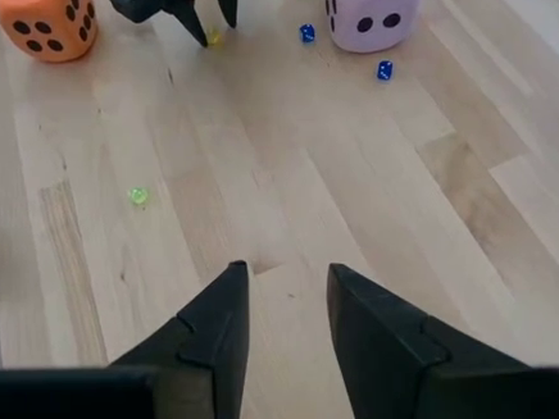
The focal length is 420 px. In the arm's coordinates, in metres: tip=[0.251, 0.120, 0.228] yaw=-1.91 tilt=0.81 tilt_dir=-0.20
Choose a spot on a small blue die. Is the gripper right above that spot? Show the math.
Small blue die: pixel (308, 31)
Going straight down, the gripper lands at: (310, 363)
Gap right in the image ≈ 0.017 m
Gap up in the image ≈ 0.349 m
Image right, in the arm's axes = (cos(yaw), sin(yaw)) = (cos(-1.91), sin(-1.91)) = (-0.333, -0.943)
Image up, in the arm's axes = (-sin(yaw), cos(yaw)) = (0.943, -0.333)
Move = gap right × image right + gap up × image up = 0.017 × (-0.333, -0.943) + 0.349 × (0.943, -0.333) = (0.323, -0.132) m
Target = tip + move = (0.251, 0.120) + (0.323, -0.132) = (0.574, -0.012) m
Distance to move = √(0.323² + (-0.132)²) = 0.349 m
Lined up (within 0.02 m)? 0.349 ≥ 0.02, so no
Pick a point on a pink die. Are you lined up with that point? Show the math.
Pink die: pixel (371, 7)
Going straight down, the gripper lands at: (310, 363)
Gap right in the image ≈ 0.076 m
Gap up in the image ≈ 0.316 m
Image right, in the arm's axes = (cos(yaw), sin(yaw)) = (cos(-1.91), sin(-1.91)) = (-0.333, -0.943)
Image up, in the arm's axes = (-sin(yaw), cos(yaw)) = (0.943, -0.333)
Move = gap right × image right + gap up × image up = 0.076 × (-0.333, -0.943) + 0.316 × (0.943, -0.333) = (0.273, -0.177) m
Target = tip + move = (0.251, 0.120) + (0.273, -0.177) = (0.524, -0.057) m
Distance to move = √(0.273² + (-0.177)²) = 0.325 m
Lined up (within 0.02 m)? 0.325 ≥ 0.02, so no
